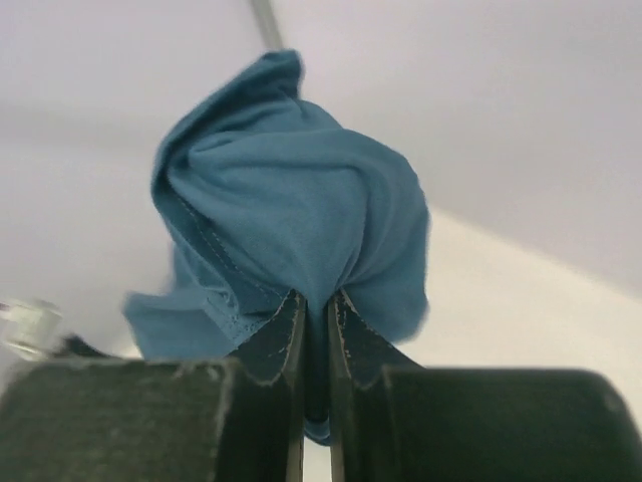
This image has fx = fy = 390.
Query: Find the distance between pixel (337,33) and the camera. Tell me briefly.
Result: From the lens, pixel (337,33) is about 67.3 cm away.
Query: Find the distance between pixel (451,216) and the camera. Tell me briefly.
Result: From the lens, pixel (451,216) is about 76.5 cm away.
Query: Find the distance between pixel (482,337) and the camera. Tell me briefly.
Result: From the lens, pixel (482,337) is about 59.9 cm away.
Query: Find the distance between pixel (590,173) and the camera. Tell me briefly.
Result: From the lens, pixel (590,173) is about 52.7 cm away.
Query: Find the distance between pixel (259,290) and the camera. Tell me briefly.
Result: From the lens, pixel (259,290) is about 13.8 cm away.
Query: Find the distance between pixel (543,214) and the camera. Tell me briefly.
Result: From the lens, pixel (543,214) is about 63.4 cm away.
